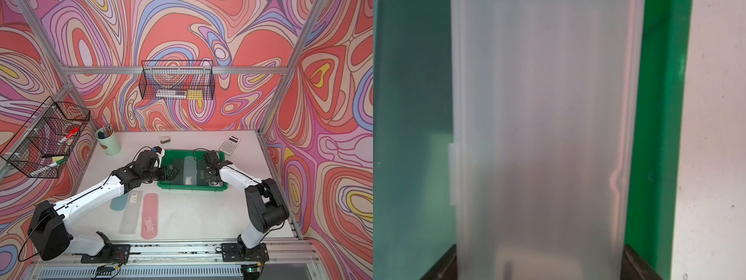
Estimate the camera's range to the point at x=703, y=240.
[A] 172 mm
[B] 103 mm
A
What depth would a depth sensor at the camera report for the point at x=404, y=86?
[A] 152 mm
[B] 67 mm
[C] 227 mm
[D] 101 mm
D
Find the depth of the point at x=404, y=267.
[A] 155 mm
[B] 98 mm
B
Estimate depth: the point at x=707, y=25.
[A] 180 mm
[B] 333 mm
A
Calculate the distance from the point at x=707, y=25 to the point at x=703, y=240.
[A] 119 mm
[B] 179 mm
B
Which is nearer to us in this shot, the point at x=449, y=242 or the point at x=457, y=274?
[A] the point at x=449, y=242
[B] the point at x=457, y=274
B
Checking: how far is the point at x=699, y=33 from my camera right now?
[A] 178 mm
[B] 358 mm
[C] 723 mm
A
